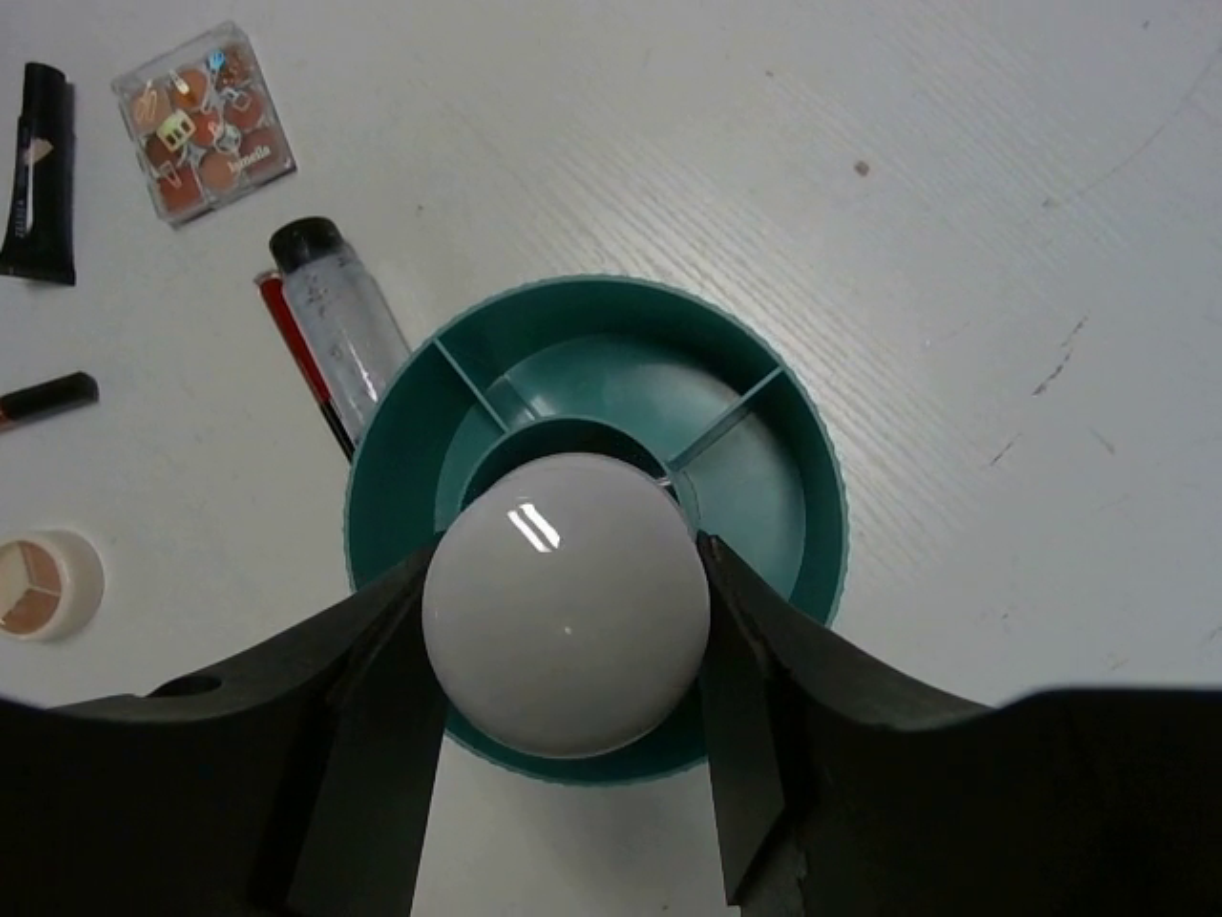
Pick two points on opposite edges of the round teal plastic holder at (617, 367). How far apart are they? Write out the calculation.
True size ≈ 14.8 cm
Edges: (371, 424), (832, 458)
Size in pixels = √((832 - 371)² + (458 - 424)²) = 462 px
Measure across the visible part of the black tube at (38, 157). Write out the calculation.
True size ≈ 9.7 cm
Edges: (38, 63), (38, 279)
Size in pixels = 279 - 63 = 216 px
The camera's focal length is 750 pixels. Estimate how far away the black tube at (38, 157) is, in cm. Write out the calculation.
Depth = focal length × true size / size in pixels = 750 × 9.7 / 216 = 33.7 cm
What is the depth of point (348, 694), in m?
0.08
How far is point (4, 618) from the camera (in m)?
0.33
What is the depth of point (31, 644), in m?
0.34
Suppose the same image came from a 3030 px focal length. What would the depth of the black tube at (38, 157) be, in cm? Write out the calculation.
Depth = focal length × true size / size in pixels = 3030 × 9.7 / 216 = 136.1 cm
